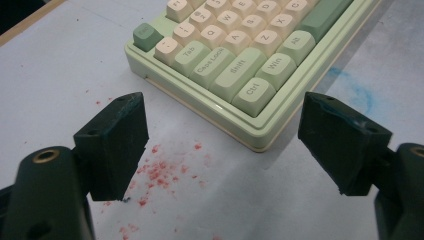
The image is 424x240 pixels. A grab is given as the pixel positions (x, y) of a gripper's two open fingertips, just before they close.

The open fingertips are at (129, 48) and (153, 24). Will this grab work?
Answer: Yes

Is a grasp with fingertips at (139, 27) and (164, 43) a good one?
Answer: Yes

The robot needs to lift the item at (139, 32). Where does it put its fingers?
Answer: [[125, 29], [173, 46]]

